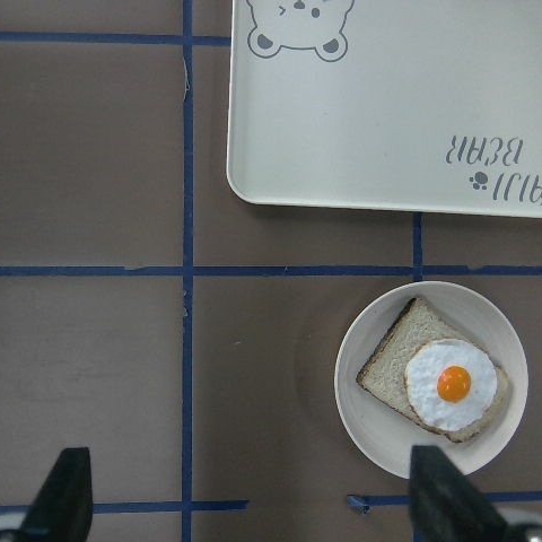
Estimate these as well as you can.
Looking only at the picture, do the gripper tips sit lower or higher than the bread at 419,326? lower
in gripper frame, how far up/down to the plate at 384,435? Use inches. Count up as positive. -6
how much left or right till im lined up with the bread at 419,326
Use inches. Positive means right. +8
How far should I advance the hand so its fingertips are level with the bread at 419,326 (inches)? 14
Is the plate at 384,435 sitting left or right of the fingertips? right
